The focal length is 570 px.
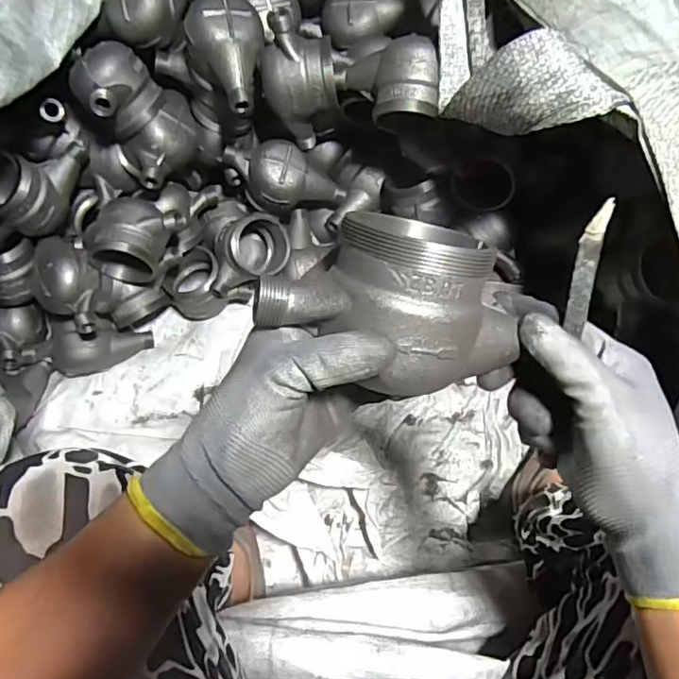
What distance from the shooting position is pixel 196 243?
2.641ft

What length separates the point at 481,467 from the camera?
734 millimetres

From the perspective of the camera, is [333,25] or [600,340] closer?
[600,340]

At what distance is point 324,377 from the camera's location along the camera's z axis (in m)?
0.25

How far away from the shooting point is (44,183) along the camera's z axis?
27.18 inches

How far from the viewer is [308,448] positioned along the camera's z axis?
0.983 feet

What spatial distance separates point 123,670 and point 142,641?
14mm

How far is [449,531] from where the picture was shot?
0.74 m

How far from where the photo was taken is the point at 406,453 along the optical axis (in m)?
0.73

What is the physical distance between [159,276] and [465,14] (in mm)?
485

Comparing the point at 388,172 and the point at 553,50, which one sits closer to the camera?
the point at 553,50

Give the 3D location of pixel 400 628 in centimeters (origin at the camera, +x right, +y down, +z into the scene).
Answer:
(5.3, 24.8, 49.2)

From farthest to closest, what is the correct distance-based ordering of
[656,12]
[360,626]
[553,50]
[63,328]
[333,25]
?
[63,328] → [333,25] → [656,12] → [360,626] → [553,50]

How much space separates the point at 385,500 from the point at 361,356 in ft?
1.63

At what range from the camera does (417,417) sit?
30.05 inches

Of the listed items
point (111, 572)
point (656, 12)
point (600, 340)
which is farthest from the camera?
point (656, 12)

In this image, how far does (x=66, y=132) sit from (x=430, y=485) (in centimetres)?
63.8

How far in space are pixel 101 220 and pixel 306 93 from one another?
291 mm

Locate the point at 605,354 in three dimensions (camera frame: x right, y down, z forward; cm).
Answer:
(14.4, 0.8, 30.5)

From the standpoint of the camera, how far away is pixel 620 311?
61.9cm

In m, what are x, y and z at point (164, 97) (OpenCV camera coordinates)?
(-0.213, -0.295, 0.701)

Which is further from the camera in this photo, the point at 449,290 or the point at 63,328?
the point at 63,328
